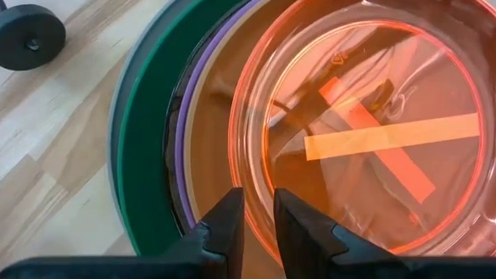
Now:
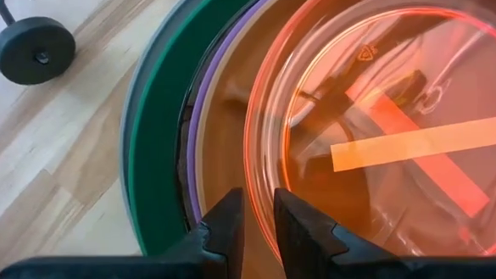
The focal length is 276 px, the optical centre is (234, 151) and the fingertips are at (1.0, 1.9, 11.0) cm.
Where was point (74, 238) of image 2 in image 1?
[57, 224]
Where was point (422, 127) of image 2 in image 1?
[384, 124]
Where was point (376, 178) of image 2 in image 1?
[341, 167]
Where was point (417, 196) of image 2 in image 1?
[376, 183]
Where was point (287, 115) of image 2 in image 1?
[266, 114]
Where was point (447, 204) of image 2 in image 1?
[400, 191]
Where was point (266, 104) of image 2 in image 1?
[249, 99]
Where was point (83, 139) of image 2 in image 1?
[70, 126]
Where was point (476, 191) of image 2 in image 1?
[425, 180]
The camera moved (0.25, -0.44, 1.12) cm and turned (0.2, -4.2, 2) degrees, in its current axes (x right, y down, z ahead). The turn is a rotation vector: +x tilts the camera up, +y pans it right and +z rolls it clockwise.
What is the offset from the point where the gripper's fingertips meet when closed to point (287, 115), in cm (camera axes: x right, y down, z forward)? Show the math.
Same point in image 1: (266, 114)
Lens distortion: small
Corrected for the turn = (266, 114) rotated by (-0.2, 4.2, -2) degrees = (285, 113)
Disparity in x = 285 − 287 = -2 px, too small to triangulate
Estimated depth ≈ 12.0 cm
Right of the camera = (x − centre x) × depth ÷ focal length = (287 − 234) × 12.0 ÷ 276 = 2.3 cm
Down from the camera = (y − centre y) × depth ÷ focal length = (115 − 151) × 12.0 ÷ 276 = -1.6 cm
From the fingertips = (right, down, depth) − fingertips = (2.3, -1.6, 12.0) − (1.0, 1.9, 11.0) = (1.3, -3.5, 1.0) cm
Between the fingers? no
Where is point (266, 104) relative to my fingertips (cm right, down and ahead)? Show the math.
Same point in image 1: (249, 99)
Lens distortion: small
Corrected for the turn = (249, 99) rotated by (-0.2, 4.2, -2) degrees = (268, 99)
Disparity in y = 99 − 104 = -5 px, too small to triangulate
Estimated depth ≈ 11.9 cm
Right of the camera = (x − centre x) × depth ÷ focal length = (266 − 234) × 11.9 ÷ 276 = 1.4 cm
Down from the camera = (y − centre y) × depth ÷ focal length = (104 − 151) × 11.9 ÷ 276 = -2.0 cm
From the fingertips = (right, down, depth) − fingertips = (1.4, -2.0, 11.9) − (1.0, 1.9, 11.0) = (0.4, -3.9, 0.9) cm
Between the fingers? no
